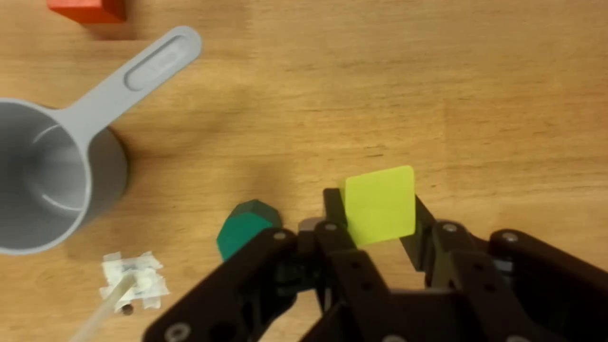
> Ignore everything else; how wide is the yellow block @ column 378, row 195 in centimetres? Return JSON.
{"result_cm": 2.8}
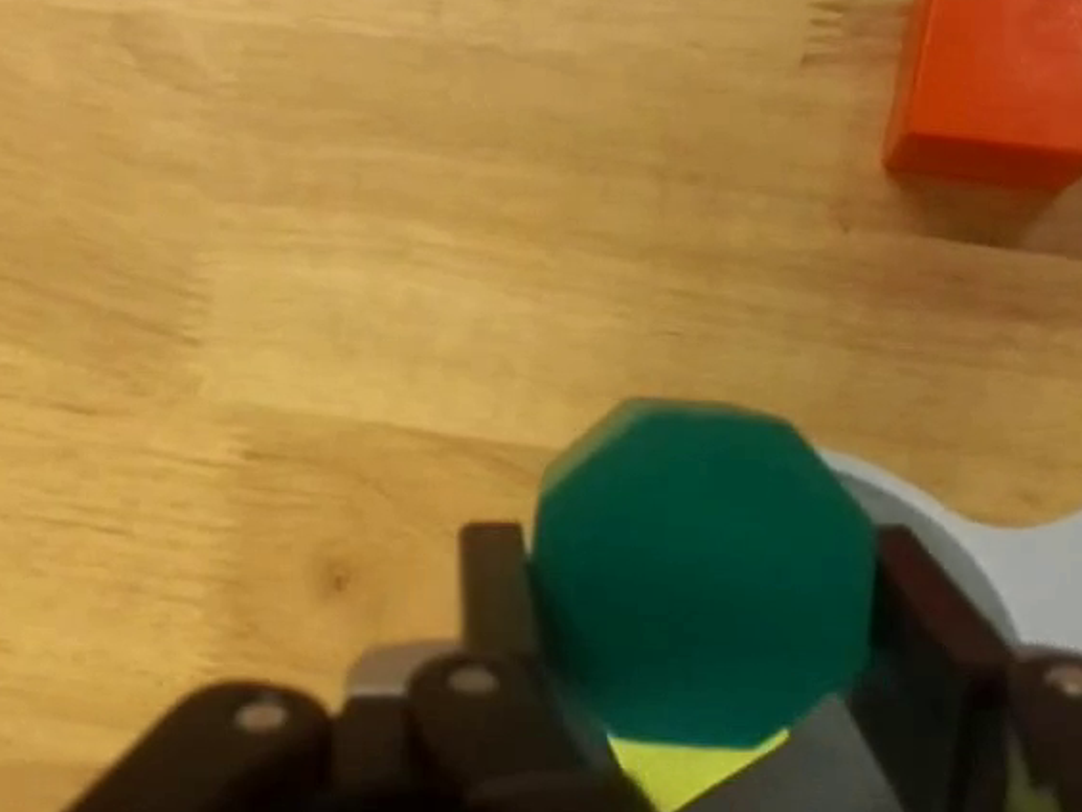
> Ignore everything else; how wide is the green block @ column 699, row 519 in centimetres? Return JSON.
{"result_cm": 3.7}
